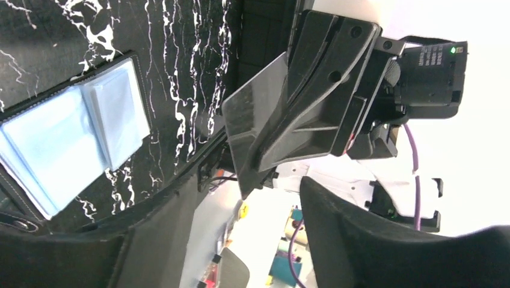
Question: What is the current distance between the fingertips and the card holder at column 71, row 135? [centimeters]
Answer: 17.0

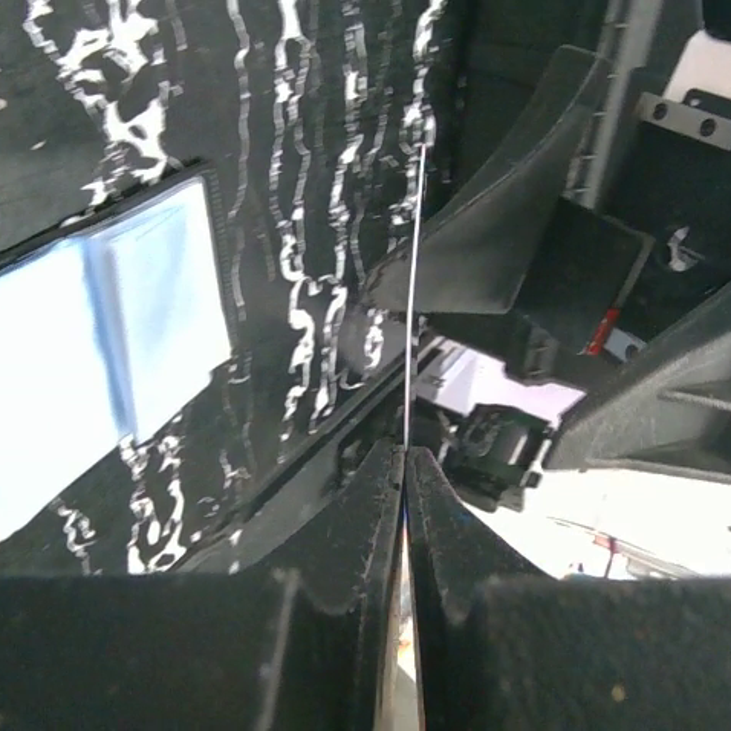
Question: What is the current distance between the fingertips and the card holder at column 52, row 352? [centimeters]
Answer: 16.1

